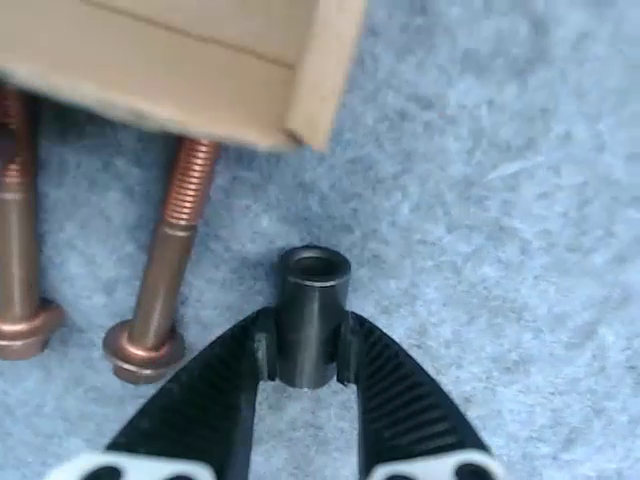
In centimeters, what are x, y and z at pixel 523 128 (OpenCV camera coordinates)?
(4.3, -2.5, 10.2)

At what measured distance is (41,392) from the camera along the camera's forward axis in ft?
0.473

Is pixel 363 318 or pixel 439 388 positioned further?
pixel 363 318

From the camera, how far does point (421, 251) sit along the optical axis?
0.116 metres

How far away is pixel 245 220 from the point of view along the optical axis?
4.50 inches

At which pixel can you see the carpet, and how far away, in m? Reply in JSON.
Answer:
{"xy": [500, 200], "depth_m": 0.110}

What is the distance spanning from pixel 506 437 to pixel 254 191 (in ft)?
0.370

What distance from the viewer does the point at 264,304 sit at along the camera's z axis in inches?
4.96

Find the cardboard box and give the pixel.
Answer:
(201, 70)

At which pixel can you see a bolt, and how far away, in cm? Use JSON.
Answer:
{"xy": [165, 264], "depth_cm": 11.2}

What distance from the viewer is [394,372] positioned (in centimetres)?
9.9

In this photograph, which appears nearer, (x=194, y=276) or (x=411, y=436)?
(x=411, y=436)

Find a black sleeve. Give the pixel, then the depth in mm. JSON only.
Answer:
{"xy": [315, 290], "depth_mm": 104}

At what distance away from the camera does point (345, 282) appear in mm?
107

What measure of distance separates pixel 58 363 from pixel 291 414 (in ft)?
0.240

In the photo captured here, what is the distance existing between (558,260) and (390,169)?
0.164 ft

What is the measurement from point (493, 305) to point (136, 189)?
98 millimetres

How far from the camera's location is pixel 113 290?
125mm

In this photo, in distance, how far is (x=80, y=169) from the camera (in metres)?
0.110

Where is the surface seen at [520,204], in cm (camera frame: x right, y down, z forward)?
(4.6, -0.9, 11.0)

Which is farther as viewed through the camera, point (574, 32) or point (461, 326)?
point (461, 326)
